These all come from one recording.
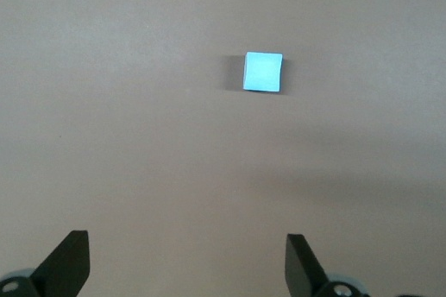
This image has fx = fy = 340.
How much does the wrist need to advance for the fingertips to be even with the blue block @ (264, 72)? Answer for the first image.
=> 39.7 cm
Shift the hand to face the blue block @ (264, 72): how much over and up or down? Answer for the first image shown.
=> Right by 10.1 cm, then up by 11.7 cm
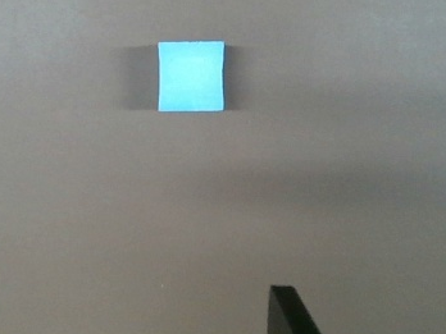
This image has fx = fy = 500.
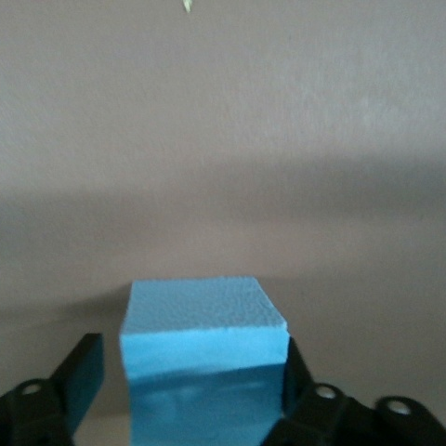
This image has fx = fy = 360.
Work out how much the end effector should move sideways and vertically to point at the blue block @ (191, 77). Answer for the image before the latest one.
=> Right by 4.3 cm, then up by 8.0 cm
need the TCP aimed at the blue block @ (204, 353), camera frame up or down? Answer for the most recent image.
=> Up
